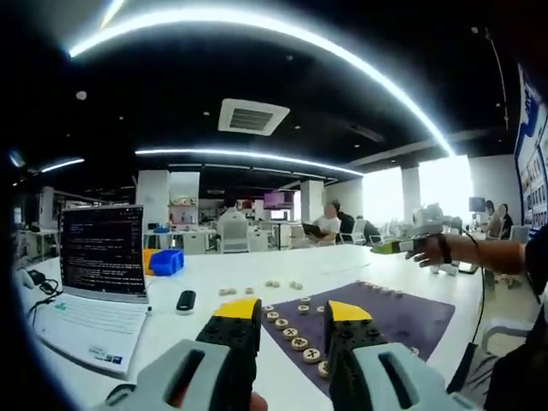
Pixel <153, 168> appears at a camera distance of 166.4 inches.
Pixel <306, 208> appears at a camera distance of 247.8 inches.
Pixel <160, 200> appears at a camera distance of 164.7 inches.
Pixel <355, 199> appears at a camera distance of 236.5 inches.
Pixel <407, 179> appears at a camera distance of 169.9 inches.
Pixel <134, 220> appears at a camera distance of 13.1 inches.
